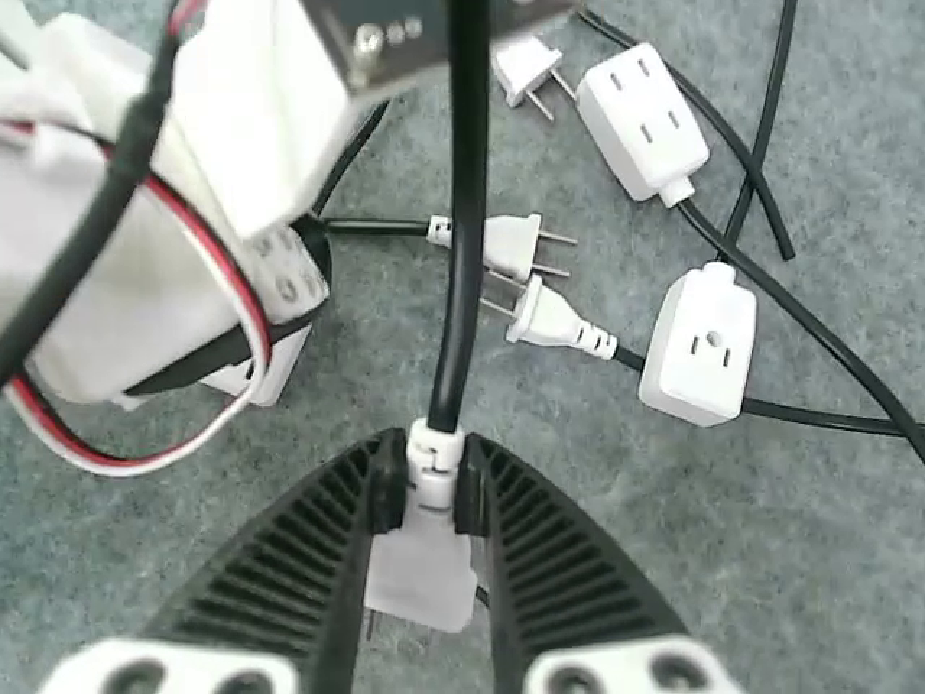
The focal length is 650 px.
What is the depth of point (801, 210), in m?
0.257
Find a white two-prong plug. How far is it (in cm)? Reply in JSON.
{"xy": [544, 321], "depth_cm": 22.6}
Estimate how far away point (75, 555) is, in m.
0.211
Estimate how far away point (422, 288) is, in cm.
23.5
